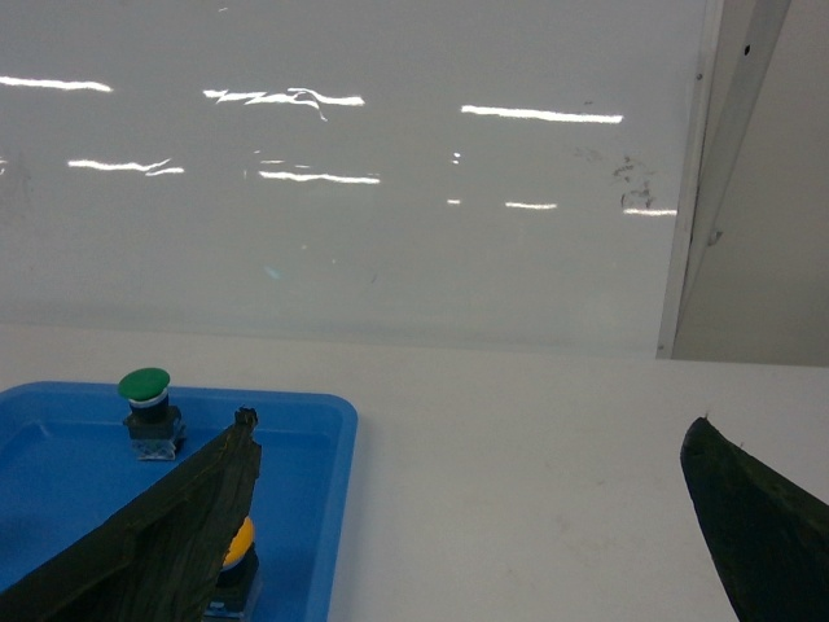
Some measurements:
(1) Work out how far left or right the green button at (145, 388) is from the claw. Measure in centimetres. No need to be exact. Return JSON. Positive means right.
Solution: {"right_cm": -23}
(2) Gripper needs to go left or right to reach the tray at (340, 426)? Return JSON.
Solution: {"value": "left"}
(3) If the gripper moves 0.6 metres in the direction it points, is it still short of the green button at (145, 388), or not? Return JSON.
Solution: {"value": false}
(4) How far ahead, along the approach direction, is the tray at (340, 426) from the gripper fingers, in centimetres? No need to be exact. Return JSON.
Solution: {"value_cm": 27}
